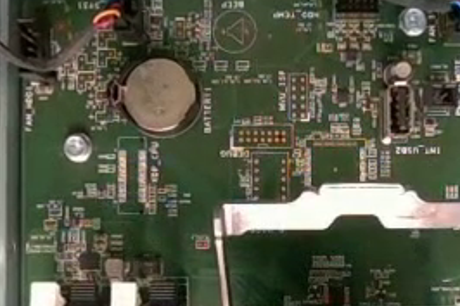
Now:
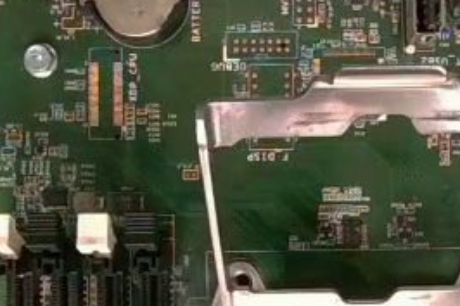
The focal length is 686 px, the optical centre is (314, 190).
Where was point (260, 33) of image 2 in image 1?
[261, 126]
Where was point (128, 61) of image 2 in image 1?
[151, 148]
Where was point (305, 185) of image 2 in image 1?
[297, 255]
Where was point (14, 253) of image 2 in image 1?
out of view
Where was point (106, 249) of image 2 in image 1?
out of view
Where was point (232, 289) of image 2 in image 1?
out of view
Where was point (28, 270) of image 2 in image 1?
out of view
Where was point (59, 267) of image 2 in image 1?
out of view
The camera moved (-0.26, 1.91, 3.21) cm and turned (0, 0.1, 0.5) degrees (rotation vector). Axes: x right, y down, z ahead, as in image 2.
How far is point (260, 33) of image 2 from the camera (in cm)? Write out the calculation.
Same point in image 1: (261, 126)
Lens distortion: small
Corrected for the turn = (261, 126) rotated by (0, -0.1, -0.5) degrees = (259, 126)
Parallax in y = 126 − 33 = 93 px
Pixels from centre = 126 − 190 = -64 px
Depth = (focal length × move down − pixels from centre × move ahead) / parallax = (686 × 1.91 − (-64) × 3.21) / 93 = (1310.26 − (-205.44)) / 93 = 1515.7 / 93 = 16.3 cm
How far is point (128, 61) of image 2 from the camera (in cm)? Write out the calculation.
Same point in image 1: (151, 148)
Lens distortion: small
Corrected for the turn = (151, 148) rotated by (0, -0.1, -0.5) degrees = (149, 149)
Parallax in y = 149 − 61 = 88 px
Pixels from centre = 149 − 190 = -41 px
Depth = (focal length × move down − pixels from centre × move ahead) / parallax = (686 × 1.91 − (-41) × 3.21) / 88 = (1310.26 − (-131.61)) / 88 = 1441.87 / 88 = 16.4 cm
